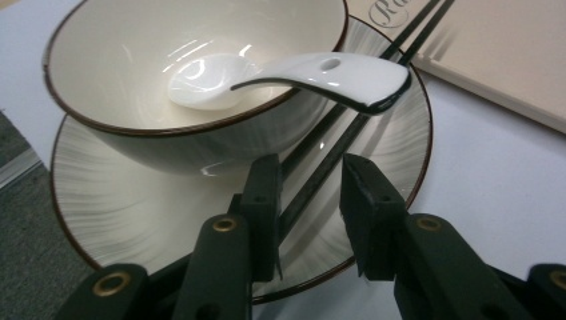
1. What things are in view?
A bowl, a plate, a spoon, a pair of dark chopsticks, a beige box-like item and the gripper's fingers are in view.
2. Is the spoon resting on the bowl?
Yes, it is.
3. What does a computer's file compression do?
It encodes data so that a file takes up less storage space.
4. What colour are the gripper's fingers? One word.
Black
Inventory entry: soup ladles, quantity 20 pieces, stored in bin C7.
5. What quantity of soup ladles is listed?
20 pieces
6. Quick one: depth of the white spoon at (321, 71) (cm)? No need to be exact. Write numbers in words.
eight centimetres
